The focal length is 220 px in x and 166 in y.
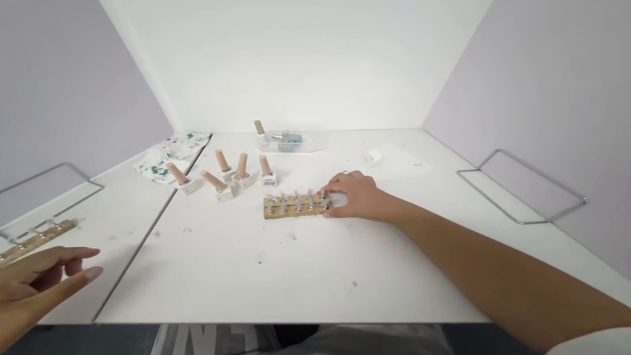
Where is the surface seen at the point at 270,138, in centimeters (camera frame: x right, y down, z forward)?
(-11.8, -13.2, 54.6)

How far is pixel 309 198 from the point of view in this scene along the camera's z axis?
37.6 cm

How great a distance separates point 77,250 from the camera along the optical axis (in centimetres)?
22.5

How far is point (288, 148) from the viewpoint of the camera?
493 mm

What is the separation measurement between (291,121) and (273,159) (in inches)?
6.66

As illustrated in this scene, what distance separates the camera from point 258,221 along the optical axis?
36.1 cm

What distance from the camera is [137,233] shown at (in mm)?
327

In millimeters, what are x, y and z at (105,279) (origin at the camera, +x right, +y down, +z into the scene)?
(-270, 173, 276)

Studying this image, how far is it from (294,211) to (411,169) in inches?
10.67

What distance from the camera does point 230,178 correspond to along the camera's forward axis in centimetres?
41.1

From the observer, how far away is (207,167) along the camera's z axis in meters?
0.461

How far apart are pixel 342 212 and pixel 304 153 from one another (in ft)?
0.703

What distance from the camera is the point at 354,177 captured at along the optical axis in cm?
40.8

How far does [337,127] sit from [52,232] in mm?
621

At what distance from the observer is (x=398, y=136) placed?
584mm

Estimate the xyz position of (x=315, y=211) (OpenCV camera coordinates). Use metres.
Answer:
(-0.004, 0.071, 0.376)
